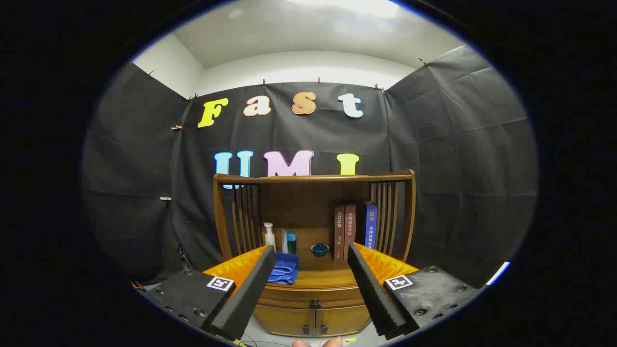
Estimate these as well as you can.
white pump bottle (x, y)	(269, 236)
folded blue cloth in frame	yes
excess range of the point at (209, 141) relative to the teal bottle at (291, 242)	16.6 in
